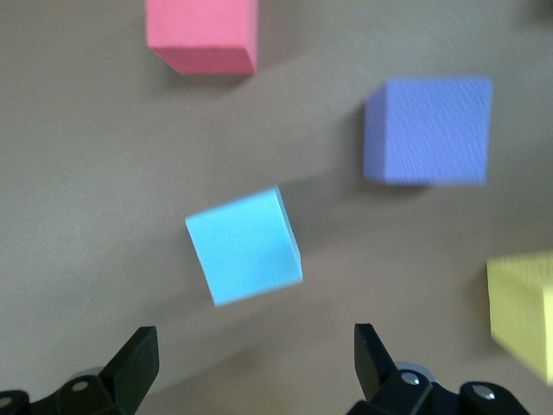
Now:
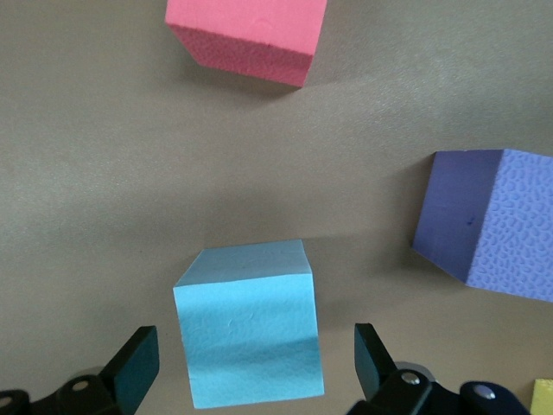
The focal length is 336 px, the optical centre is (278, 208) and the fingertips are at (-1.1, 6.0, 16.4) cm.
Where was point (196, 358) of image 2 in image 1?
[209, 267]
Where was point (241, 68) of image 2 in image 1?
[208, 69]
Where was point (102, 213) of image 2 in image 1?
[131, 195]
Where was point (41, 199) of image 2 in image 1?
[87, 193]
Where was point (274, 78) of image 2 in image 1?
[232, 71]
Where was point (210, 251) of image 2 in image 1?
[212, 205]
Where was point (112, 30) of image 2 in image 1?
[115, 62]
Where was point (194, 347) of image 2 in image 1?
[207, 258]
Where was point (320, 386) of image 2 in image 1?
[299, 275]
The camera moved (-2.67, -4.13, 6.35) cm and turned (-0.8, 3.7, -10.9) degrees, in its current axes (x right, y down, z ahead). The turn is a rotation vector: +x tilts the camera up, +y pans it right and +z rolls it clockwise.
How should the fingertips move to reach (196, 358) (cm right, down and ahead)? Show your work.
In image 1: (209, 267)
Lens distortion: small
Without the rotation = (209, 267) rotated by (0.8, -3.7, 10.9) degrees = (177, 247)
Disparity in y = 247 - 358 = -111 px
Pixels from centre = 247 - 208 = 39 px
Depth = (focal length * move down - pixels from centre * move ahead) / disparity = (336 * (-4.13) - 39 * 6.35) / (-111) = (-1387.68 - 247.65) / (-111) = -1635.33 / (-111) = 14.7 cm
Right of the camera = (x - centre x) * depth / focal length = (196 - 278) * 14.7 / 336 = -3.6 cm
Down from the camera = (y - centre y) * depth / focal length = (358 - 208) * 14.7 / 336 = 6.6 cm
Offset = (right, down, depth) - fingertips = (-3.6, 6.6, 14.7) - (-1.1, 6.0, 16.4) = (-2.5, 0.6, -1.7) cm
Between the fingers? maybe
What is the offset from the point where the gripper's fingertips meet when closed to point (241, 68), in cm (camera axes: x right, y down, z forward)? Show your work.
In image 1: (208, 69)
Lens distortion: small
Without the rotation = (208, 69) rotated by (0.8, -3.7, 10.9) degrees = (213, 49)
Disparity in x = 213 - 241 = -28 px
Pixels from centre = 213 - 278 = -65 px
Depth = (focal length * move right - pixels from centre * move ahead) / disparity = (336 * (-2.67) - (-65) * 6.35) / (-28) = (-897.12 - (-412.75)) / (-28) = -484.37 / (-28) = 17.3 cm
Right of the camera = (x - centre x) * depth / focal length = (241 - 278) * 17.3 / 336 = -1.9 cm
Down from the camera = (y - centre y) * depth / focal length = (68 - 208) * 17.3 / 336 = -7.2 cm
Offset = (right, down, depth) - fingertips = (-1.9, -7.2, 17.3) - (-1.1, 6.0, 16.4) = (-0.8, -13.2, 0.9) cm
Between the fingers? no
